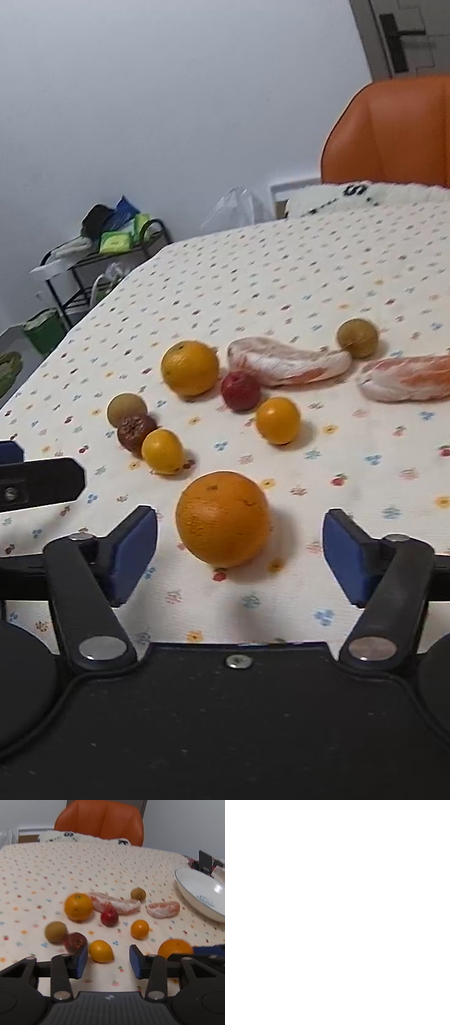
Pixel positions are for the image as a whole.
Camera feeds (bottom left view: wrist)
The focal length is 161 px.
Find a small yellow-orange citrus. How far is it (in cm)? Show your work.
Pixel: (100, 951)
Edge pixels: (101, 940), (101, 963)
Span in pixels = 963 - 940 = 23 px
Physical span ~ 2.6 cm
Depth = focal length * physical span / span in pixels = 161 * 2.6 / 23 = 18.2 cm
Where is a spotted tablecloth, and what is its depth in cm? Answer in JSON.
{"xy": [28, 878], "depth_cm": 27.8}
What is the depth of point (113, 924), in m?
0.220
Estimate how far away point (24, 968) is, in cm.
8.6
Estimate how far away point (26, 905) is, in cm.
22.0
